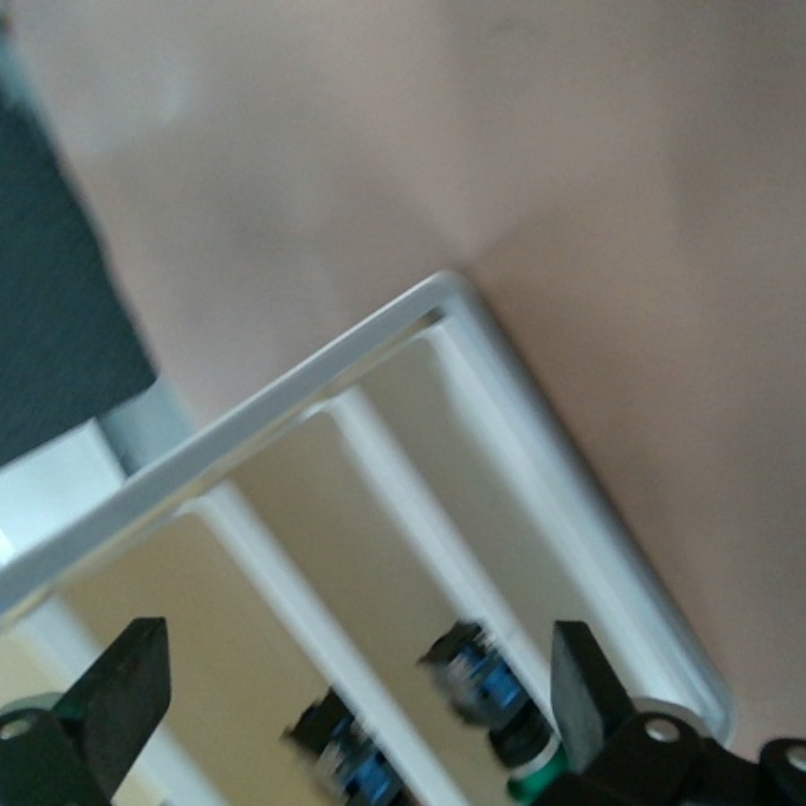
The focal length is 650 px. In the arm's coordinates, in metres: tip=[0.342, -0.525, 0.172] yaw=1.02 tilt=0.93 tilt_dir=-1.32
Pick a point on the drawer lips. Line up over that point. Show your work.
Drawer lips: pixel (397, 487)
Where the gripper would land: (672, 350)
Gap right in the picture: about -0.065 m
Gap up in the picture: about -0.052 m
Picture right, in the arm's axes = (cos(yaw), sin(yaw)) = (cos(1.02), sin(1.02)) = (0.523, 0.852)
Picture up, in the arm's axes = (-sin(yaw), cos(yaw)) = (-0.852, 0.523)
Move = gap right * picture right + gap up * picture up = -0.065 * (0.523, 0.852) + (-0.052) * (-0.852, 0.523) = (0.010, -0.083) m
Goal = tip + move = (0.342, -0.525) + (0.010, -0.083) = (0.352, -0.608) m
Distance to move = sqrt(0.010^2 + (-0.083)^2) = 0.084 m
Lined up to begin with (within 0.02 m)? 0.084 >= 0.02, so no
